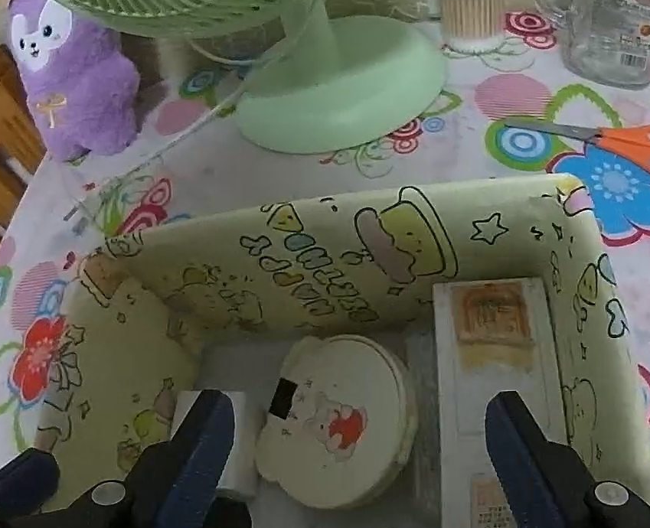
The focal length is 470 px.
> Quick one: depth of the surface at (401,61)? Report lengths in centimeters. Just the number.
33.1
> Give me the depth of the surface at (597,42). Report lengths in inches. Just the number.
10.5
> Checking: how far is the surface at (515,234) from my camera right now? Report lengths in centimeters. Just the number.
15.9
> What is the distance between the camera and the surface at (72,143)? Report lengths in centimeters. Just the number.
40.3
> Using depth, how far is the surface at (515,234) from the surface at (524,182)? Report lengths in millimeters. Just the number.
22
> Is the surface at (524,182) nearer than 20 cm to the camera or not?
Yes
